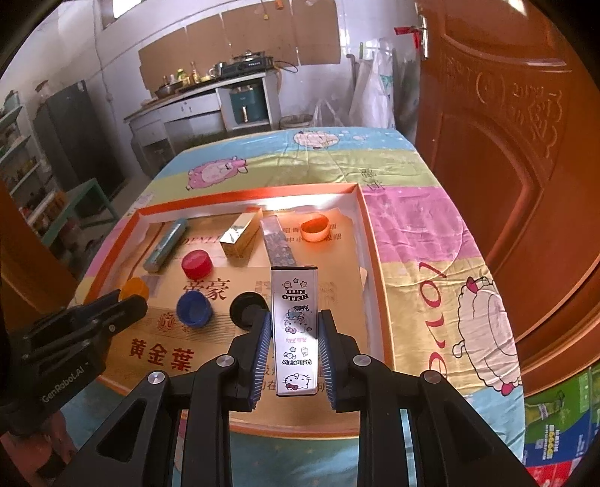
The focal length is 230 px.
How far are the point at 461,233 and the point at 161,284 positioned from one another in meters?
0.336

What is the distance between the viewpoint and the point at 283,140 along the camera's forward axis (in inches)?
16.62

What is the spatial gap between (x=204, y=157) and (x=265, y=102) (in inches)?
48.54

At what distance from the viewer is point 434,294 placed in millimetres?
175

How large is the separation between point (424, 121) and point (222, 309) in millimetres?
925

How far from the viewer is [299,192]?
246mm

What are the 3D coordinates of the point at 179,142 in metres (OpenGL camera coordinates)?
(-0.957, 0.935, -1.557)

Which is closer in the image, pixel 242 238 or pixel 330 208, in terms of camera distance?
pixel 242 238

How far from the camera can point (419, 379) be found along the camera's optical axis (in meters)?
0.064

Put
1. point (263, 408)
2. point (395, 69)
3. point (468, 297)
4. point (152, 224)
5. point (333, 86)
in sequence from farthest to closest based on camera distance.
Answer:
point (333, 86) → point (395, 69) → point (152, 224) → point (468, 297) → point (263, 408)

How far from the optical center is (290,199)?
0.827ft

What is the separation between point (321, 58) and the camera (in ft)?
4.305

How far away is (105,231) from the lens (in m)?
1.271

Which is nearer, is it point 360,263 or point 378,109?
point 360,263

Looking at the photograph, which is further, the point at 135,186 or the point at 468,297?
the point at 135,186

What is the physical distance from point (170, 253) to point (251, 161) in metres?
0.221

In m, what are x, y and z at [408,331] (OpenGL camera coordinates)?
(0.088, -0.058, -0.158)

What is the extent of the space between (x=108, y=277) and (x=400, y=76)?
164.0 cm

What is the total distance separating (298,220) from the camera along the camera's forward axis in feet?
0.818

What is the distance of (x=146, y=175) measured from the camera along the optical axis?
188.8 cm

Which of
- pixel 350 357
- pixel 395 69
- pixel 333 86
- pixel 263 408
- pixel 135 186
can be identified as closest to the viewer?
pixel 350 357

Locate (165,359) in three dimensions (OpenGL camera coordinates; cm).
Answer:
(-11.2, -8.9, -16.2)

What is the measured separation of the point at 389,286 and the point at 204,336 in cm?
16.1
